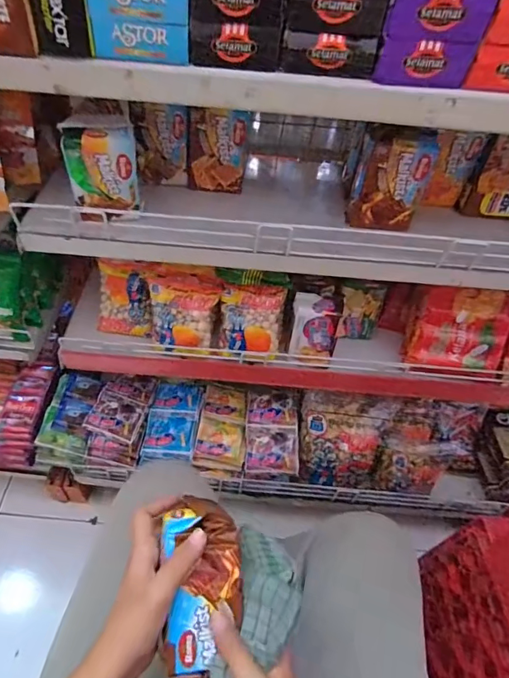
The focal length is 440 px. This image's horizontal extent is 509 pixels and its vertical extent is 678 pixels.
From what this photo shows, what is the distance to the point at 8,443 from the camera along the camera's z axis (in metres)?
0.799

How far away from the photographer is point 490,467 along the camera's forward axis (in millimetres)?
941

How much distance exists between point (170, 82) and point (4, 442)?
72.0cm

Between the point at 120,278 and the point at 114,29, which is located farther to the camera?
the point at 120,278

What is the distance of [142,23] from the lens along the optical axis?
0.373m

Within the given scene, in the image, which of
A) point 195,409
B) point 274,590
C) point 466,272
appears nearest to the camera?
point 274,590

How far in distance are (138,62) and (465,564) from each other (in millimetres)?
758

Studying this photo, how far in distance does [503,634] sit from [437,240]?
49.2cm

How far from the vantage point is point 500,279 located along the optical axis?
1.952ft

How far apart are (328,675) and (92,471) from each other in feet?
1.717

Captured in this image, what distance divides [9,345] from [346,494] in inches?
27.34

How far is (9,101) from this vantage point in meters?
0.526

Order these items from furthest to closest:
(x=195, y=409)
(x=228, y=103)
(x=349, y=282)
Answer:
(x=195, y=409) > (x=349, y=282) > (x=228, y=103)

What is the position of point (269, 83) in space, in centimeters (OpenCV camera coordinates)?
(1.2, -23.6, 40.3)

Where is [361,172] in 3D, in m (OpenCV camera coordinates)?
(0.134, -0.212, 0.568)

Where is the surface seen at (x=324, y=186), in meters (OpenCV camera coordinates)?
(0.104, -0.232, 0.677)

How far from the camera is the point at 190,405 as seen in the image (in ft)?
2.904

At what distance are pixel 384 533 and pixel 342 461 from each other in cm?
20.1

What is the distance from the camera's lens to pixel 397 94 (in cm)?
41.2

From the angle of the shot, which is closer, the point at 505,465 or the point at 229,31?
the point at 229,31

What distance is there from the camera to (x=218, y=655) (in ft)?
1.132

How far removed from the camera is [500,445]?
3.023 ft

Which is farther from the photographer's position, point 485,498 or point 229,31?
point 485,498
